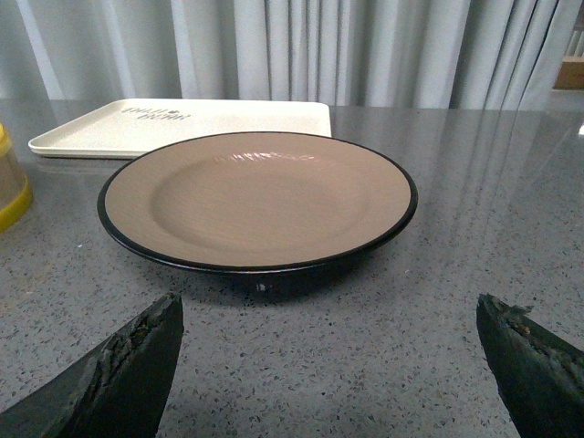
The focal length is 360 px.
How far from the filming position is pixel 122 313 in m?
0.218

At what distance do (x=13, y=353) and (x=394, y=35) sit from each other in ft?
2.171

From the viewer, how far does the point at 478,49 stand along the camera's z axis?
625 mm

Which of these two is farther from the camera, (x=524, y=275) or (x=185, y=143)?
(x=185, y=143)

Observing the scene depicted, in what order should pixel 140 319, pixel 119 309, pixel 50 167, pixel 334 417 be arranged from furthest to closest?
pixel 50 167
pixel 119 309
pixel 334 417
pixel 140 319

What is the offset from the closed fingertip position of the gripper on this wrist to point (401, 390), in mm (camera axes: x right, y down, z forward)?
(45, 59, 75)

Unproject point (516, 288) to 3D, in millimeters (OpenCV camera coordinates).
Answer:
(151, 44, 243)

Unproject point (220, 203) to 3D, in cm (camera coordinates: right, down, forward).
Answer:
(-6.0, -1.6, 30.4)

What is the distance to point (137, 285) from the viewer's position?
0.792 ft

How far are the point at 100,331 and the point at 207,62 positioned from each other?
590 mm

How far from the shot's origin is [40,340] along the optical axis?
7.89 inches

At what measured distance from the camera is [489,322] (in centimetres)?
9.5

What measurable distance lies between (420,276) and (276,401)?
0.135 metres

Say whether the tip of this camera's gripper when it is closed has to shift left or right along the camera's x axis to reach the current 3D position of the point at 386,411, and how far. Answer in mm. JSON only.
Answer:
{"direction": "right", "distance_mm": 36}

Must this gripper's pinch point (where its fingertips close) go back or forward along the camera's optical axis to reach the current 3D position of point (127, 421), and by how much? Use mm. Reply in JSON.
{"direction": "back", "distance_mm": 27}

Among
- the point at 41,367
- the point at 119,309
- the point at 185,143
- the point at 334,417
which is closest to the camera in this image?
the point at 334,417

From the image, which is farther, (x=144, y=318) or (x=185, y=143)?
(x=185, y=143)

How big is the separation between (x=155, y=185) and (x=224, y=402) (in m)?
0.181

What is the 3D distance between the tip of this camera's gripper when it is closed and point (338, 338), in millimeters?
113

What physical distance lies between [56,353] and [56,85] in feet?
2.284

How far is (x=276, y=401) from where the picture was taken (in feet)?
0.557

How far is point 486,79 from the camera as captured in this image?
642mm

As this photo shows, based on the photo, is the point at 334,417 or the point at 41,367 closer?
the point at 334,417

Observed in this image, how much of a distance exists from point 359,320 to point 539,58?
0.651 meters

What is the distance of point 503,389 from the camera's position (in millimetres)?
89

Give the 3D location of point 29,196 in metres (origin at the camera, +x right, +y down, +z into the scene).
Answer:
(-0.248, -0.025, 0.340)

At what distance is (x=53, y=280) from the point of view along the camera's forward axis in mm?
245
